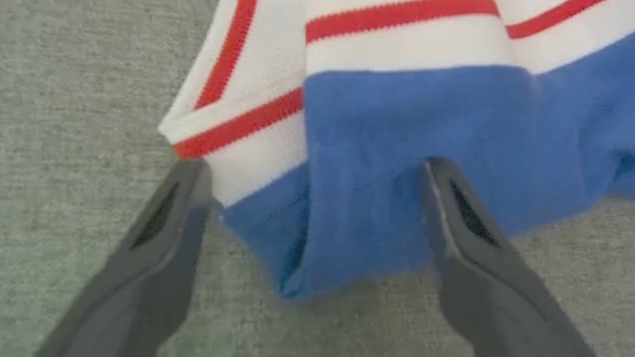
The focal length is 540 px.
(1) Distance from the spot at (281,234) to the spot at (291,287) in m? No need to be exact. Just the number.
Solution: 0.01
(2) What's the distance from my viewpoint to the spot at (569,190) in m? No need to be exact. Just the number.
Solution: 0.12
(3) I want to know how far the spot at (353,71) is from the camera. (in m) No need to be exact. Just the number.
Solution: 0.10
